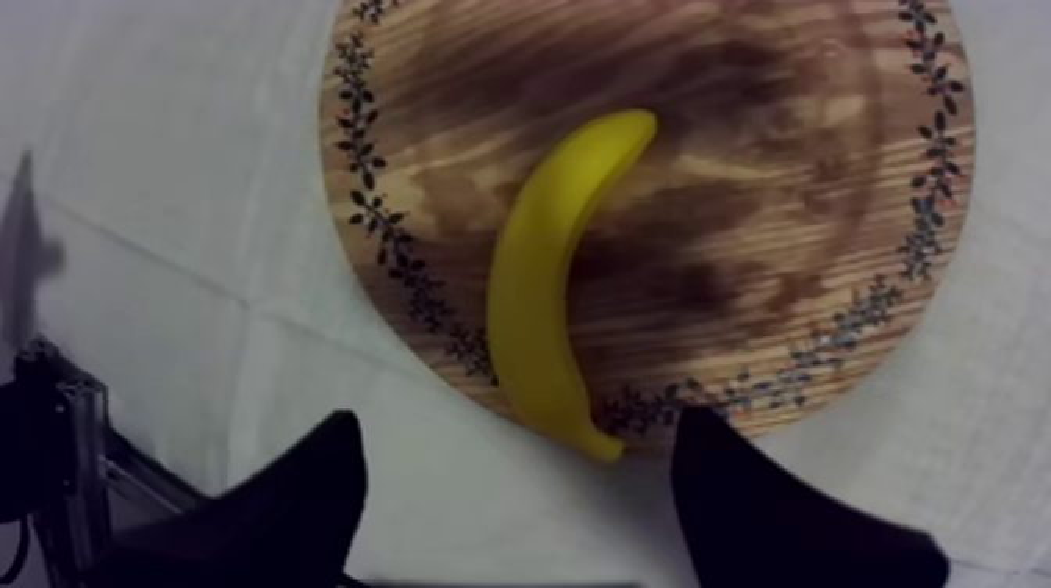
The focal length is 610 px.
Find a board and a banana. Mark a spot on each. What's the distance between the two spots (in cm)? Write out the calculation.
Board: at (784, 205), depth ~ 24.7 cm
Banana: at (548, 282), depth ~ 23.9 cm
Difference in the image plane ~ 10.8 cm
Depth difference = 24.7 - 23.9 = 0.8 cm
Total distance = sqrt(difference in the image plane**2 + depth difference**2) = sqrt(10.8**2 + 0.8**2) = 10.8 cm
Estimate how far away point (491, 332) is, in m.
0.247
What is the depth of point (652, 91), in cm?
25.1
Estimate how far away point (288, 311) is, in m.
0.306
